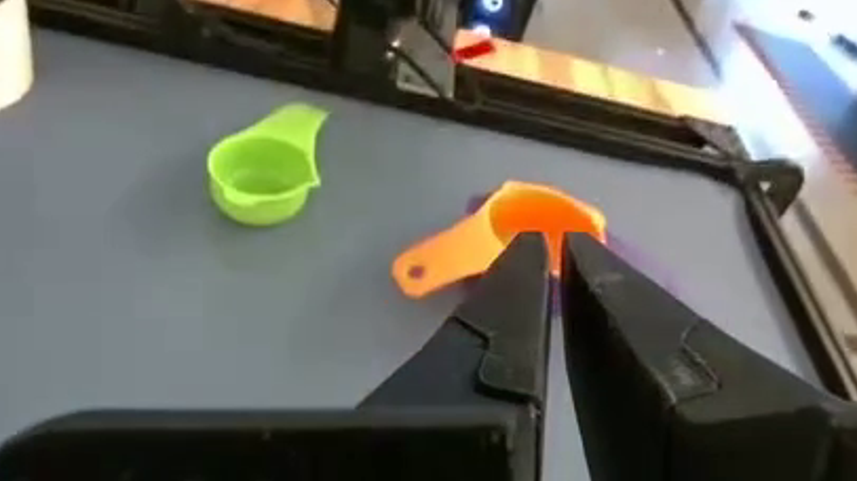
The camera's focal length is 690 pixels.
If the green cup @ column 260, row 163 were stacked directly on top of the small orange plastic measuring cup @ column 528, row 207, which way would the green cup @ column 260, row 163 have to shift sideways in the image: left or right?
right

To list the small orange plastic measuring cup @ column 528, row 207 after the green cup @ column 260, row 163 when naming things across the image from one edge to the other, which edge, right or left, do you begin at?
left

